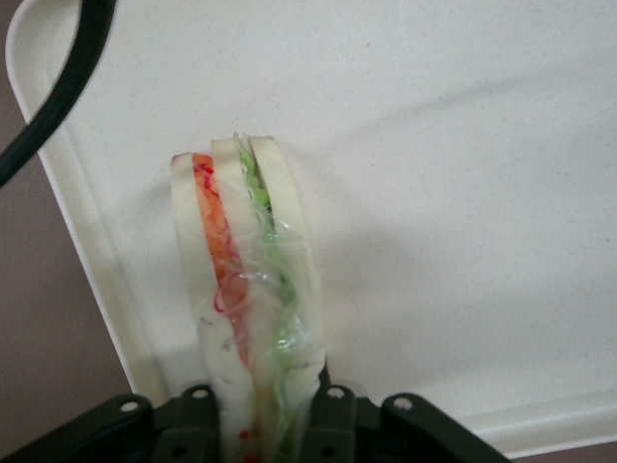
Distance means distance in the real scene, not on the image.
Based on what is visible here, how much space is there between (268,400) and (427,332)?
0.107m

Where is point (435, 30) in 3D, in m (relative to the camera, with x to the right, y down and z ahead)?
(0.054, -0.085, 0.166)

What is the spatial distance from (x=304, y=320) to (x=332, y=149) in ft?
0.291

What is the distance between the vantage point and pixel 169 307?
0.199 m

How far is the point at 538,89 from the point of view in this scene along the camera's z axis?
0.168 meters

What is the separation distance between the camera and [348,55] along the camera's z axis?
17.1 centimetres

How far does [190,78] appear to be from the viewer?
0.177m

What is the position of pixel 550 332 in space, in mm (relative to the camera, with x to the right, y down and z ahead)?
(117, 49, 187)

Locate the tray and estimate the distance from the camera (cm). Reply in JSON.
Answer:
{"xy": [466, 140], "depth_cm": 17.4}

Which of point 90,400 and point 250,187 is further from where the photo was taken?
point 90,400

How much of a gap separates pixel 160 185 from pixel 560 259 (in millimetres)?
191

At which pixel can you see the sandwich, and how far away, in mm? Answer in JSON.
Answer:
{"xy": [246, 291], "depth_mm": 119}

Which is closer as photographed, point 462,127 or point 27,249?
point 462,127

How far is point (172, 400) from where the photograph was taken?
0.377 ft

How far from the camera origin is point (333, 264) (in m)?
0.189

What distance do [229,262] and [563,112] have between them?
0.155 meters

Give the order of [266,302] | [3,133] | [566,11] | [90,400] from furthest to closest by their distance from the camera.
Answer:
[90,400]
[3,133]
[566,11]
[266,302]

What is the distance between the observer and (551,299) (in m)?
0.184

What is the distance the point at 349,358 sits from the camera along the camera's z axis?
0.197 m
